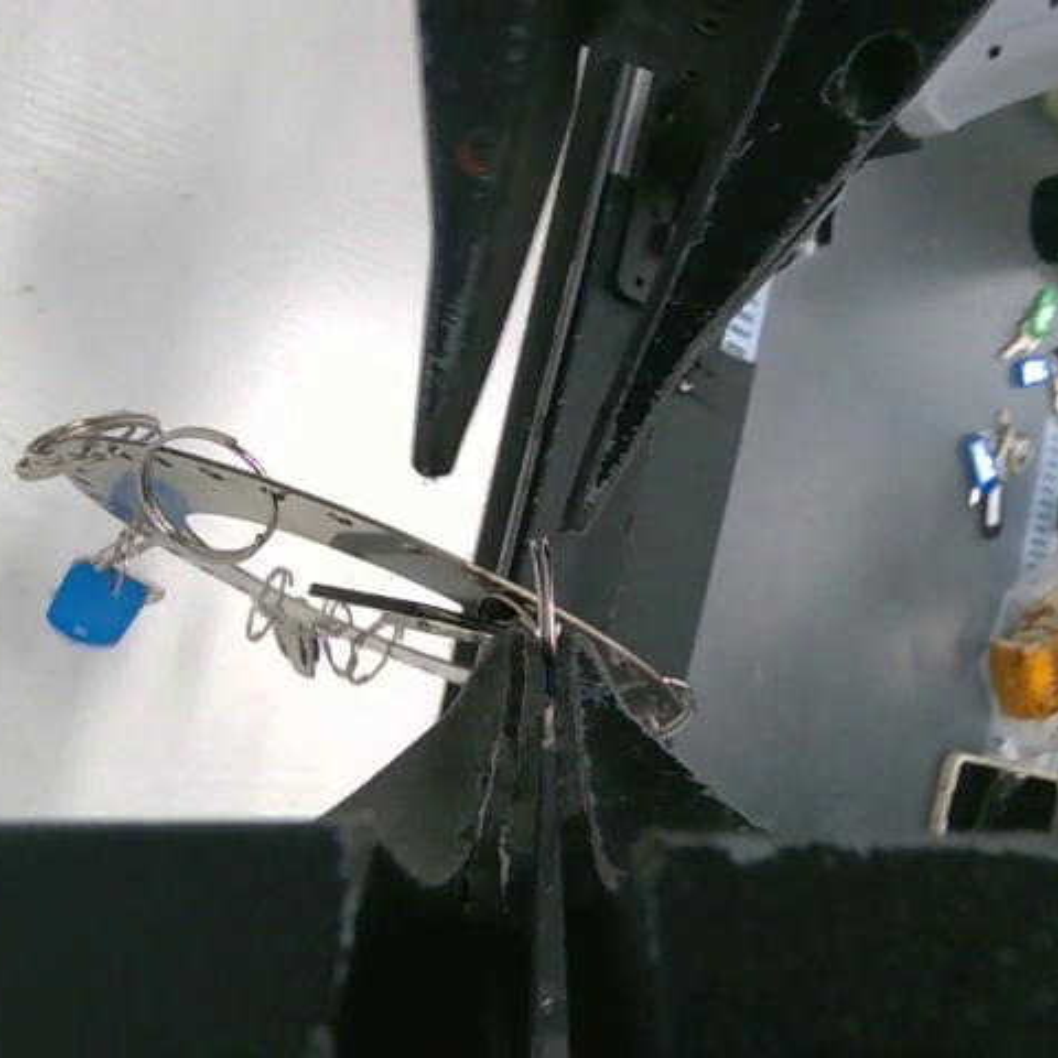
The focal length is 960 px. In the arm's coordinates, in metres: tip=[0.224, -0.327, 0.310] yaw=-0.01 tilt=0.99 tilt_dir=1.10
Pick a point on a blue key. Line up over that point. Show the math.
Blue key: at (93, 600)
Where the gripper would land: (158, 561)
Gap right in the picture ≈ -0.027 m
Gap up in the picture ≈ -0.014 m
Picture right, in the arm's axes = (cos(yaw), sin(yaw)) = (cos(-0.01), sin(-0.01)) = (1.000, -0.010)
Picture up, in the arm's axes = (-sin(yaw), cos(yaw)) = (0.010, 1.000)
Move = gap right × picture right + gap up × picture up = -0.027 × (1.000, -0.010) + (-0.014) × (0.010, 1.000) = (-0.027, -0.014) m
Goal = tip + move = (0.224, -0.327) + (-0.027, -0.014) = (0.197, -0.341) m
Length of the move = √((-0.027)² + (-0.014)²) = 0.030 m
Lined up before the move (within 0.02 m)? 0.030 ≥ 0.02, so no
